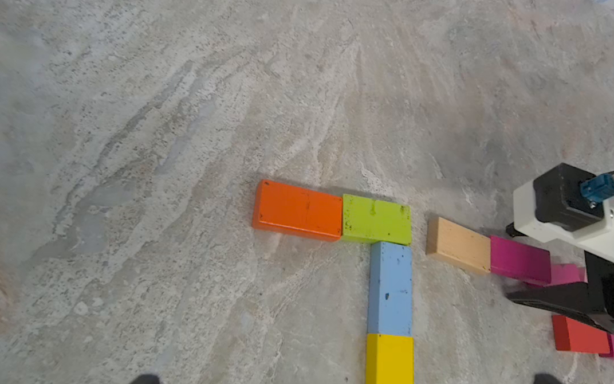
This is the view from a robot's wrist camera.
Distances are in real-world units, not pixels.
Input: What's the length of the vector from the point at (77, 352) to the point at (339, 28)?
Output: Just about 29.1 cm.
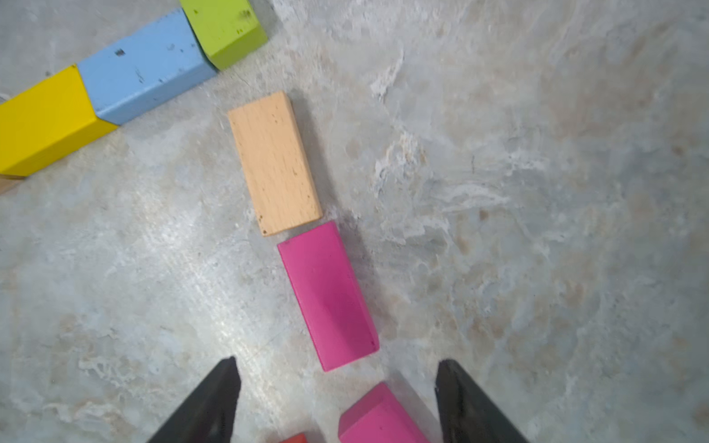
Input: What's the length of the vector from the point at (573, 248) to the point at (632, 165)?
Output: Just about 4.8 cm.
